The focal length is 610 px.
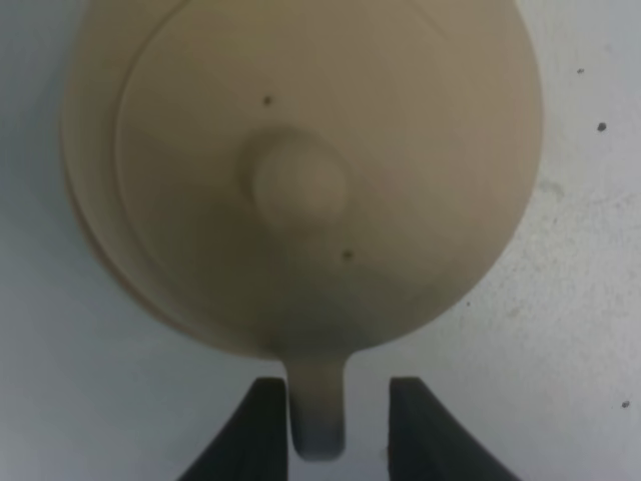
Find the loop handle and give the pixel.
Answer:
(318, 415)

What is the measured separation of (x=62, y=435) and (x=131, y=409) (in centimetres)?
2.2

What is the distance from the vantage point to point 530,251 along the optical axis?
16.7 centimetres

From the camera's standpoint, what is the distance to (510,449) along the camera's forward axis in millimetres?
187

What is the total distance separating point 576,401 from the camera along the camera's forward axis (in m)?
0.182

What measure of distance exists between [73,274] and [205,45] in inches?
3.23

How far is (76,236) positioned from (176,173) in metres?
0.059

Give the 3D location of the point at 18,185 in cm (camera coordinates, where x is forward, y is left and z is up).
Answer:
(15.6, 7.6, 1.3)

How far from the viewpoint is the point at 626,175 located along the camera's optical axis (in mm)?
160

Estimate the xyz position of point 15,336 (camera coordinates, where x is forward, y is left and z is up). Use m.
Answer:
(0.170, 0.084, -0.027)

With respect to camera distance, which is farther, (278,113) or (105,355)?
(105,355)

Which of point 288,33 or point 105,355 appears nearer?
point 288,33

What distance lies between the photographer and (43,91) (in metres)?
0.149

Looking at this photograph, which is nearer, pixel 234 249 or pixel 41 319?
pixel 234 249

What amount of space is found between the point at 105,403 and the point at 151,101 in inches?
3.97

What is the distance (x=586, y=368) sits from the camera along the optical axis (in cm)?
17.9

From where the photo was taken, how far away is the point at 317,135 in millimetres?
114

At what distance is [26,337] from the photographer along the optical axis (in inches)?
6.70
